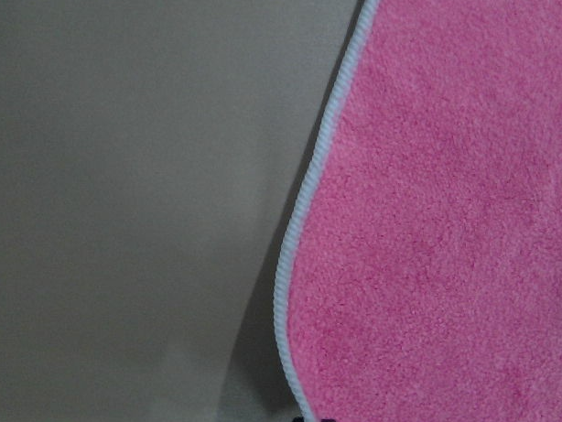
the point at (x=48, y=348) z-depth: 14 cm.
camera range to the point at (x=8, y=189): 14 cm.
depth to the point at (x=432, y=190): 18 cm.
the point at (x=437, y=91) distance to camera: 18 cm.
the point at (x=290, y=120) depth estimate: 17 cm.
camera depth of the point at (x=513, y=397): 20 cm.
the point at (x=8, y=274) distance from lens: 14 cm.
